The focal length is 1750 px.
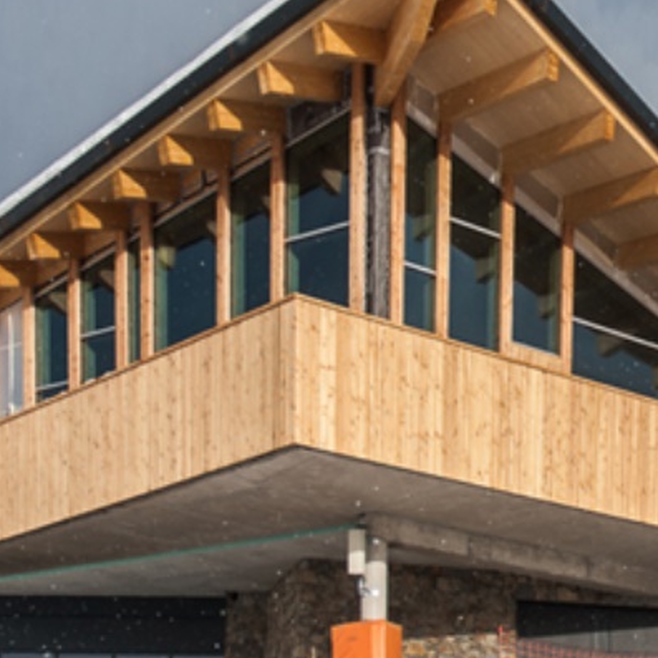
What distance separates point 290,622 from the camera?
19671 mm

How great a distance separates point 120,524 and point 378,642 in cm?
360

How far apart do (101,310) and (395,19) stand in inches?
238

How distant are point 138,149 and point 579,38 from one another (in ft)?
16.1

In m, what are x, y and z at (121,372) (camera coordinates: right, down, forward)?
(-2.15, 0.45, 18.20)

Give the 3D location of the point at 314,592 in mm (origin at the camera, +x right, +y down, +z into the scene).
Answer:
(-164, 2898, 19298)

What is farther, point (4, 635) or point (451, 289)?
point (4, 635)

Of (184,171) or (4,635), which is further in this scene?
(4,635)

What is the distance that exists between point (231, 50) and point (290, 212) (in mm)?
1839

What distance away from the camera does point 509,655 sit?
66.8 feet

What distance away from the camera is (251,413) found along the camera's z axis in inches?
628

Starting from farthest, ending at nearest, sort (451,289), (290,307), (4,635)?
1. (4,635)
2. (451,289)
3. (290,307)

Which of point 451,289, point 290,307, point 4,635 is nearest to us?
point 290,307

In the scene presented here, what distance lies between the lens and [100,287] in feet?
69.4

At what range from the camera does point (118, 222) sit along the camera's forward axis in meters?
20.4

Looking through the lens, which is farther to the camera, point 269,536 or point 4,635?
point 4,635

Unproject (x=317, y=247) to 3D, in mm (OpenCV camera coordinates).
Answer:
(-119, -830, 17829)

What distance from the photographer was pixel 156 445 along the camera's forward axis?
57.4ft

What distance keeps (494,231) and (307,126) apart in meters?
2.40

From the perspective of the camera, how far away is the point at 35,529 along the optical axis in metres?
20.0

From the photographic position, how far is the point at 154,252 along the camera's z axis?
20.0 m

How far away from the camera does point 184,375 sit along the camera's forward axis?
17066 mm

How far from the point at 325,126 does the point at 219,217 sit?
5.78 feet
